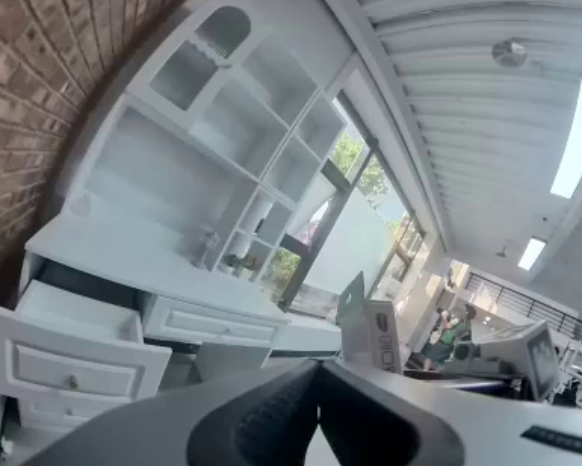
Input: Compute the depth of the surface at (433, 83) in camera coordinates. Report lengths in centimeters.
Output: 167.2 cm
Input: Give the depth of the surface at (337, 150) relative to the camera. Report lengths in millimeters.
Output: 2270 mm
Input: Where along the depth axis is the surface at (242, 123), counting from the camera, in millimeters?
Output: 1243 mm
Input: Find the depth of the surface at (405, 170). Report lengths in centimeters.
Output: 270.7 cm
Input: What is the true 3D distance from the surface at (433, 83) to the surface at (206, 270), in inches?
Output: 93.2 in
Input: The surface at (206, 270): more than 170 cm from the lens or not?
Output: no
